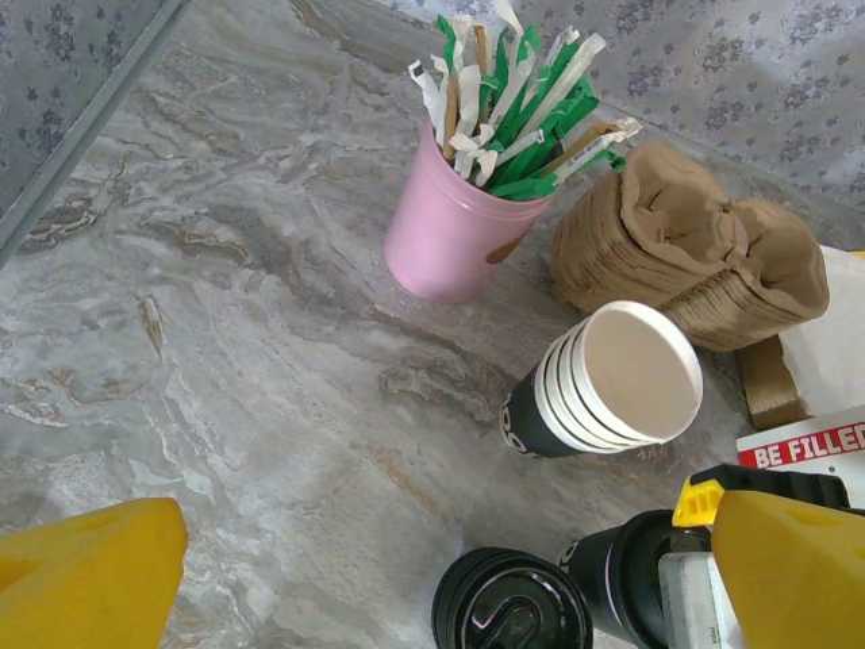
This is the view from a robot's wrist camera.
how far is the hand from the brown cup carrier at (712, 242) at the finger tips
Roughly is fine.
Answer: 41 cm
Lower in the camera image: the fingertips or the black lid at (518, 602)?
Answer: the black lid at (518, 602)
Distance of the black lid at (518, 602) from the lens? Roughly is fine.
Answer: 34 cm
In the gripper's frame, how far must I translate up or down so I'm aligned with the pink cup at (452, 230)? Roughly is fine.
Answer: 3 cm down
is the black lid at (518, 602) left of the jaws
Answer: no
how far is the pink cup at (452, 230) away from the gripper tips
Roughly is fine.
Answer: 32 cm
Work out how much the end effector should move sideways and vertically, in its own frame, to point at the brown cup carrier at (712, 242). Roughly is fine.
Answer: 21 cm right, 5 cm down
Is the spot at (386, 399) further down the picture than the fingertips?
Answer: no
